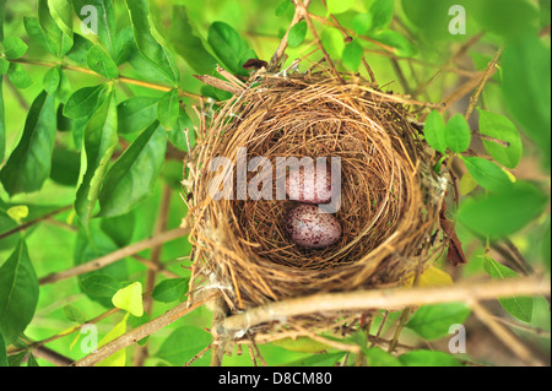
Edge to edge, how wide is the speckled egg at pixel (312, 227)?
1.6 cm.
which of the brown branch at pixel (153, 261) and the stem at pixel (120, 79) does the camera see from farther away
The brown branch.
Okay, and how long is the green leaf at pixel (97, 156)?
4.5 cm.
